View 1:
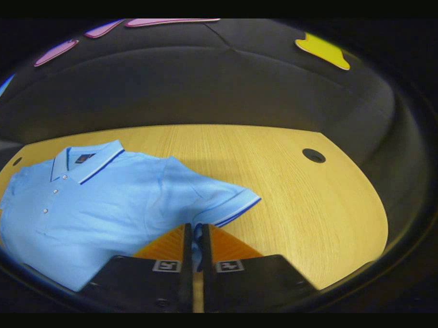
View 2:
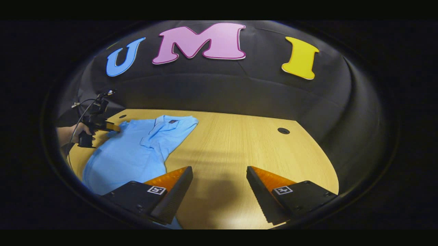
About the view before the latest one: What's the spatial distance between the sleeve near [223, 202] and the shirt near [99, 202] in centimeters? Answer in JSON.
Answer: {"estimate_cm": 17.5}
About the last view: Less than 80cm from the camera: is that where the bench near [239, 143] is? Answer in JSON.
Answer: {"estimate": true}
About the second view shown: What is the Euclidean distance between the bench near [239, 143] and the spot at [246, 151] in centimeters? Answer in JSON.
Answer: {"estimate_cm": 4.0}
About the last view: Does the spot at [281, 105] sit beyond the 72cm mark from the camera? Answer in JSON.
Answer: {"estimate": false}
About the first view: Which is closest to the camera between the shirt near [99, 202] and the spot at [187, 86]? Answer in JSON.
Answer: {"estimate": "shirt near [99, 202]"}
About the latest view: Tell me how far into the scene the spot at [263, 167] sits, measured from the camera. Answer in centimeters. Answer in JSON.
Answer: {"estimate_cm": 23.7}
